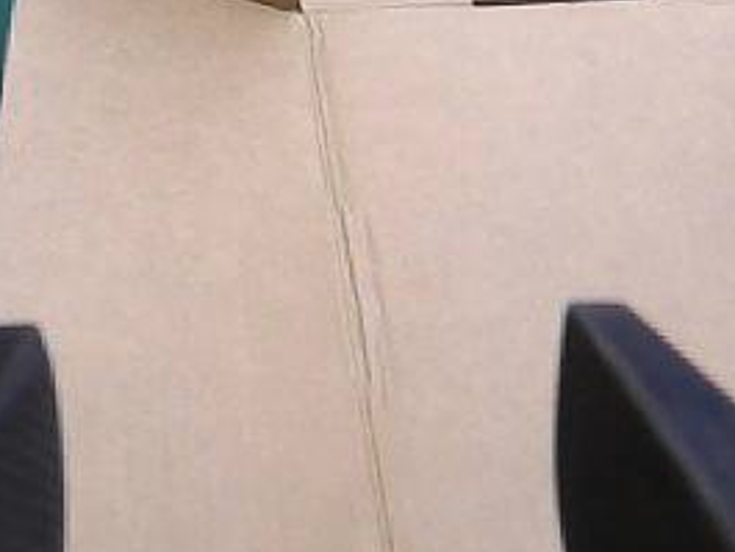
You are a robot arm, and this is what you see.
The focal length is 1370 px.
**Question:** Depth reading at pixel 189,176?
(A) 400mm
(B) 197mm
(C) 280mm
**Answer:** A

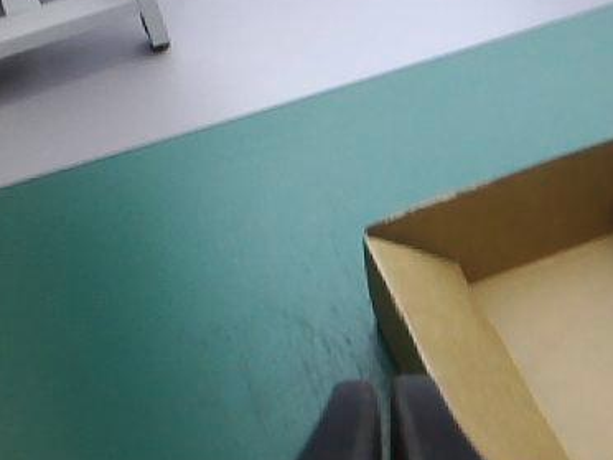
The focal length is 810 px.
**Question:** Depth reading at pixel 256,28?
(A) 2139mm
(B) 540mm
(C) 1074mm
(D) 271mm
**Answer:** A

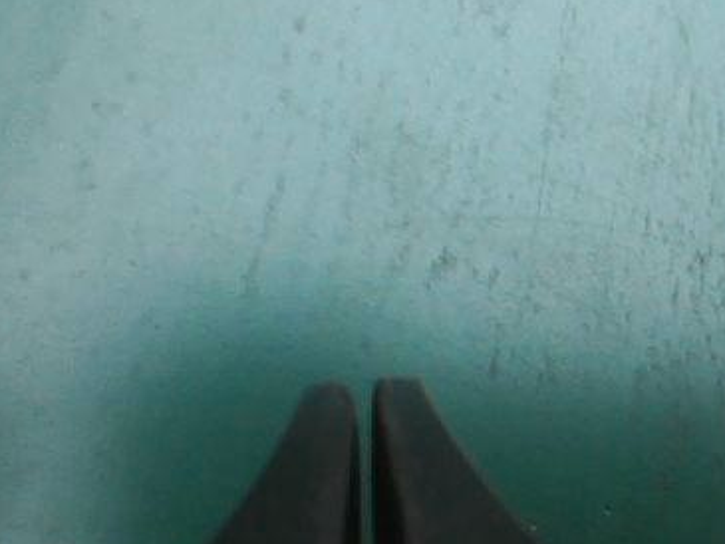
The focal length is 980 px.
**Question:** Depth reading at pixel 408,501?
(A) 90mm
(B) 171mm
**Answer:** A

